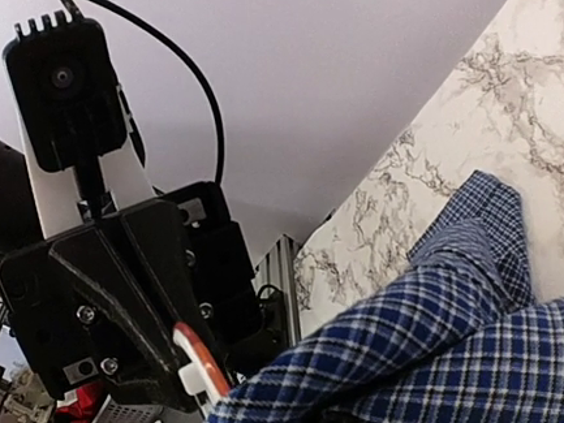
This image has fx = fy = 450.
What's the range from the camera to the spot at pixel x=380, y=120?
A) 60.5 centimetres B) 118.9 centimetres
A)

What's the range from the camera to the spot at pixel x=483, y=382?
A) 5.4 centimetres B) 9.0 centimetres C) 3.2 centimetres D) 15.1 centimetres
B)

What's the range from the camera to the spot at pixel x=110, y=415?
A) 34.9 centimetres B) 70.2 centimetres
B)

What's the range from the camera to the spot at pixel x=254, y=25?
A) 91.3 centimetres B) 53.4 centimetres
B)

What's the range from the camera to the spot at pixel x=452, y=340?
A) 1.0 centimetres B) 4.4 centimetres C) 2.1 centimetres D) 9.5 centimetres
D)

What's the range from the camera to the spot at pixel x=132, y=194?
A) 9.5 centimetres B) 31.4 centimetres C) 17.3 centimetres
C)

